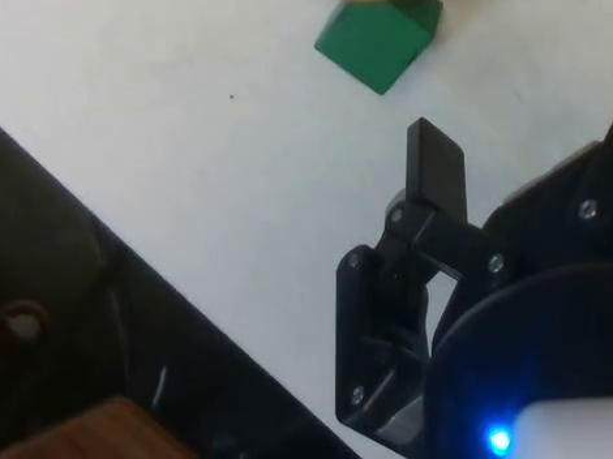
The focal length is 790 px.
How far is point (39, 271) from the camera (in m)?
1.58
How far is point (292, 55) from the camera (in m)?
0.50
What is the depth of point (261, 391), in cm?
157.4
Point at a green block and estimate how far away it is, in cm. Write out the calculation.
Pixel: (377, 38)
Edge pixels: (347, 1), (418, 55)
Apparent size = sqrt((418 - 347)^2 + (55 - 1)^2) = 89 px
Actual size: about 4.8 cm
Depth = focal length * actual size / apparent size = 790 * 4.8 / 89 = 42.6 cm
